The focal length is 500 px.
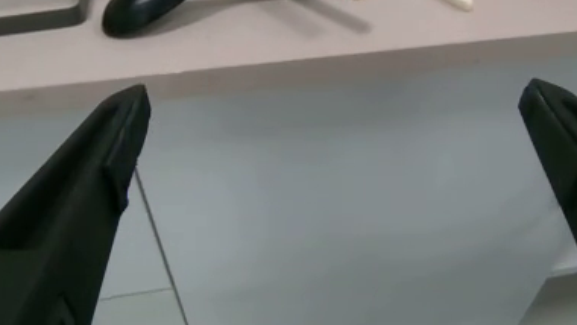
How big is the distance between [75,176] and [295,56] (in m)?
0.185

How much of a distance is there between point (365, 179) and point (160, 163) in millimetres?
145

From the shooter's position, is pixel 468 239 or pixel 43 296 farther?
pixel 468 239

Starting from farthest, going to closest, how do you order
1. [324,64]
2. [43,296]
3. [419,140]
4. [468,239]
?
[468,239] > [419,140] > [324,64] > [43,296]

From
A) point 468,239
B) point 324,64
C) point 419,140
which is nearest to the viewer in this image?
point 324,64

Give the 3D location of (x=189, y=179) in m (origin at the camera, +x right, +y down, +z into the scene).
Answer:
(-0.067, 0.011, 0.338)

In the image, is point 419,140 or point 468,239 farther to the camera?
point 468,239

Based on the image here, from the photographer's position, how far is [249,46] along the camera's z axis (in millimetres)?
277

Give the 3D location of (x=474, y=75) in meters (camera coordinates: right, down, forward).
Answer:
(0.118, -0.055, 0.310)

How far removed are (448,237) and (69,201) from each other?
0.400 m

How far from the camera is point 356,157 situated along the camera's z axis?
347 mm

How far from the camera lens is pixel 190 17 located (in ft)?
0.984

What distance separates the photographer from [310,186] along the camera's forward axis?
36.3 cm

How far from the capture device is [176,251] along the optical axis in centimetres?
39.3

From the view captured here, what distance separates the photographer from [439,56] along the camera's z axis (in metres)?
0.280

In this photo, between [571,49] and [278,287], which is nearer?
[571,49]

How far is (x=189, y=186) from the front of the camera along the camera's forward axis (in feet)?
1.125

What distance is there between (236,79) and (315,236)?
0.180 m

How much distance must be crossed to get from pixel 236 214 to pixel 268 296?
124 mm

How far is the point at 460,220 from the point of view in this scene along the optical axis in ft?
1.399

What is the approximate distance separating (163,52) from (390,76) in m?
0.134

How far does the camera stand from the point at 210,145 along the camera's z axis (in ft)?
1.043

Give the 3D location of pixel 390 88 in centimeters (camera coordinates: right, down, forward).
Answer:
(6.4, -4.6, 30.7)
